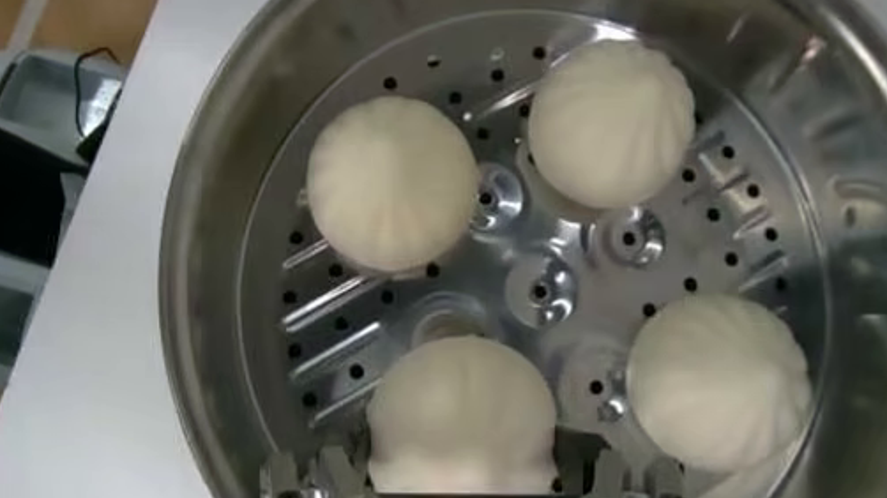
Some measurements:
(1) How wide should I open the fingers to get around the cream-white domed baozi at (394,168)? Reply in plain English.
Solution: A gripper closing on the cream-white domed baozi at (394,168) needs an opening of about 7.1 centimetres.
